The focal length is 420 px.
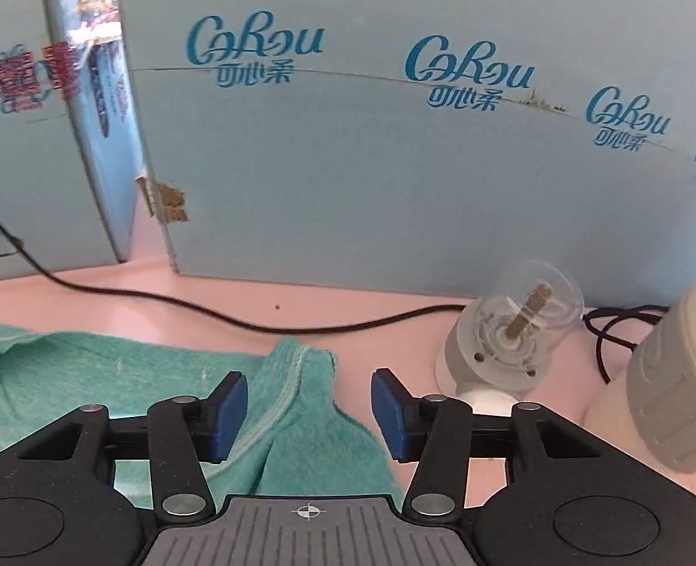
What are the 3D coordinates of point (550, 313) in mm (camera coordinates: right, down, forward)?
(92, 14, 177)

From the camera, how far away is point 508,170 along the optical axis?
7.44 inches

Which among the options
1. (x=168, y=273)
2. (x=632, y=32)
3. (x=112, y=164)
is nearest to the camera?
(x=632, y=32)

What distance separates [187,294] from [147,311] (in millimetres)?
27

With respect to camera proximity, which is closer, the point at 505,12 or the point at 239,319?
the point at 505,12

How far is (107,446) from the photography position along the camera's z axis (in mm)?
71

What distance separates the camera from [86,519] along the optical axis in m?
0.05

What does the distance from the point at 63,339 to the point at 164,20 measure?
6.92 inches

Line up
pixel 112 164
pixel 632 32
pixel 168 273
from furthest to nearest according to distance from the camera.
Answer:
pixel 168 273 > pixel 112 164 > pixel 632 32

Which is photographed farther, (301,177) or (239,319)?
(239,319)

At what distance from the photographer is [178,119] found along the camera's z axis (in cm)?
16.7

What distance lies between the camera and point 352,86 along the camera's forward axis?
16.0 centimetres

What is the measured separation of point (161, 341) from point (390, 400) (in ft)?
0.54

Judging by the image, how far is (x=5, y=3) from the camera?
10.9 centimetres

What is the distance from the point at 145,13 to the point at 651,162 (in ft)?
0.82

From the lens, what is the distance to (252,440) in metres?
0.18

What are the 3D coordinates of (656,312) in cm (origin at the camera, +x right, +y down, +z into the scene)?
(24.5, 2.3, 27.1)

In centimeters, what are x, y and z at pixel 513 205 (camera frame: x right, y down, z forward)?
(8.5, -3.9, 20.4)

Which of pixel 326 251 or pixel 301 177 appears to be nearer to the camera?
pixel 301 177

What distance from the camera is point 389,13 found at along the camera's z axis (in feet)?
0.44

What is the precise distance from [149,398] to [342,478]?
0.11 metres

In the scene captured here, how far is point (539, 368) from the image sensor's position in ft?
0.64
